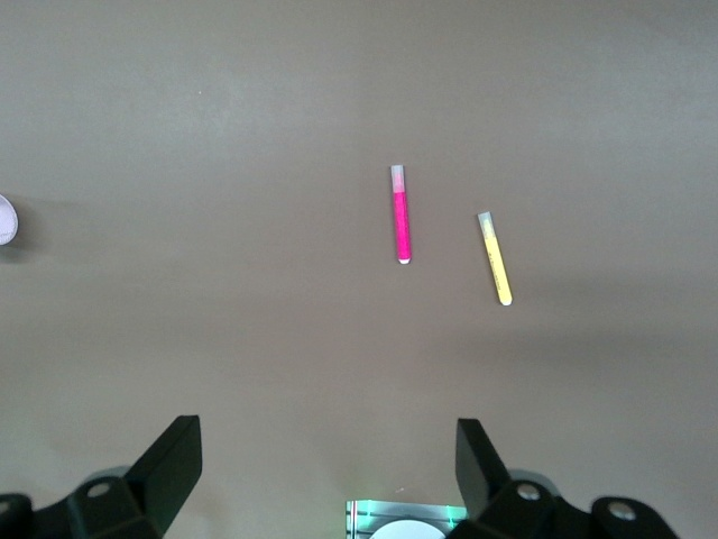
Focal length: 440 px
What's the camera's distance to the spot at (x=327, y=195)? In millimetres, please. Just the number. 595
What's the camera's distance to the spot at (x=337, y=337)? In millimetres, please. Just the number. 638
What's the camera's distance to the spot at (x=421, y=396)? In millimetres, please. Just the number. 645
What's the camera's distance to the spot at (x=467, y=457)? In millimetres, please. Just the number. 131
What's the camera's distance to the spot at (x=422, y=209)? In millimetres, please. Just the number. 587
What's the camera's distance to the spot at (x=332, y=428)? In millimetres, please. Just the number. 670
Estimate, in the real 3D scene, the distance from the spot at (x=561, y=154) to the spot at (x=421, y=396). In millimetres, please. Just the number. 387
